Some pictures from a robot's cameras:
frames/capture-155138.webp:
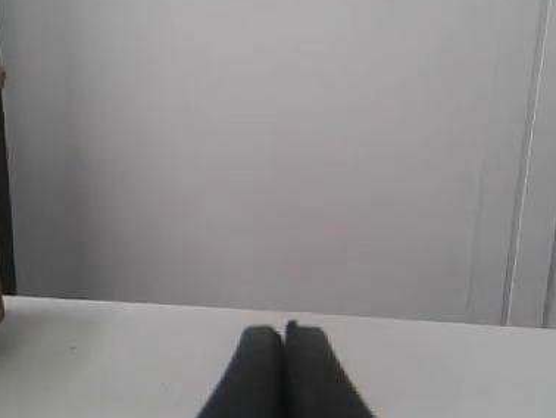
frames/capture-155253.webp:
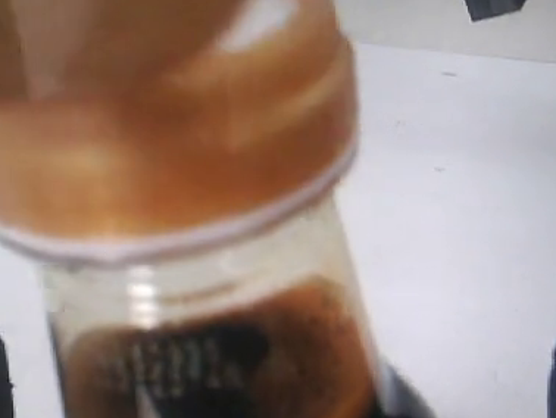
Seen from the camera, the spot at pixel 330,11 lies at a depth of 81.3cm.
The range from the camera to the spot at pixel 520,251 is 41.5cm.
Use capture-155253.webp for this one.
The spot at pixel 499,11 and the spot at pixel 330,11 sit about 50.9cm from each other.
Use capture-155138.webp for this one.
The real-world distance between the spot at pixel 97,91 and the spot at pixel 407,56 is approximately 47.9cm.
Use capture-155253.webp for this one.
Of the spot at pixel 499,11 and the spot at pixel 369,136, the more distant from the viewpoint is the spot at pixel 369,136.
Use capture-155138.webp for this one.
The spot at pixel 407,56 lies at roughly 108.2cm from the camera.
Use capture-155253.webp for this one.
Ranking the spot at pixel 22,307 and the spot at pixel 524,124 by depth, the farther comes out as the spot at pixel 524,124.
